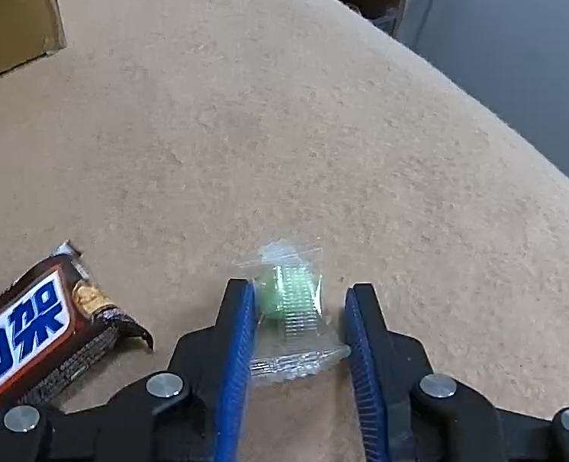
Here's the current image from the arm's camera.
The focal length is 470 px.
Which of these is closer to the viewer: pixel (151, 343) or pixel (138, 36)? The nearer one is pixel (151, 343).
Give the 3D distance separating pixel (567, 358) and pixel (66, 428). It's about 13.3 centimetres.
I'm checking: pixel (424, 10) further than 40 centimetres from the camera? yes
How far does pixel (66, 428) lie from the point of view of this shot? Looks like 7.2 centimetres.
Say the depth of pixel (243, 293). It's 11.4 centimetres away.
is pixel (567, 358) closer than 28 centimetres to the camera yes
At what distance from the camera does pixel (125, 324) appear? About 11.1 centimetres.
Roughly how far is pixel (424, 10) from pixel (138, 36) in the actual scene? 58.5 centimetres or so.
